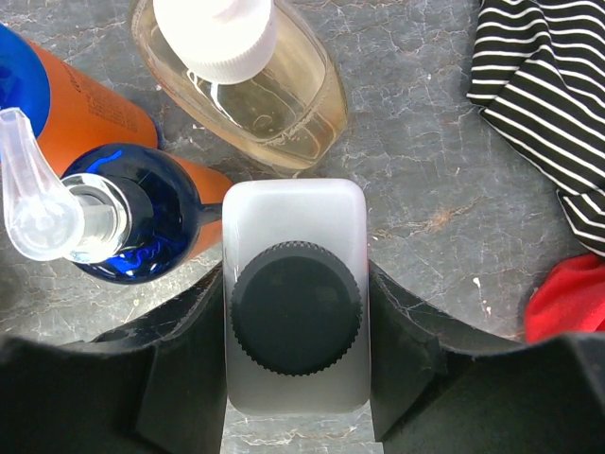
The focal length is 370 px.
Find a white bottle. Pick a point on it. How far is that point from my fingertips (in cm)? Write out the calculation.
Where the fingertips would meet: pixel (297, 270), depth ≈ 14.9 cm
White bottle: pixel (295, 234), depth ≈ 11.8 cm
Forward = object depth - fingertip depth = 11.8 - 14.9 = -3.1 cm
Right of the fingertips ≈ 0.0 cm
Down from the fingertips ≈ -1.5 cm
Straight-line distance = √(forward² + right² + down²) = √((-3.1)² + 0.0² + (-1.5)²) = 3.4 cm
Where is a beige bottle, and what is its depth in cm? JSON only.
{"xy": [244, 65], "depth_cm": 10.2}
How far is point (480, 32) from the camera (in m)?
0.25
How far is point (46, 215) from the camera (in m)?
0.10
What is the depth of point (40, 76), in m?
0.14
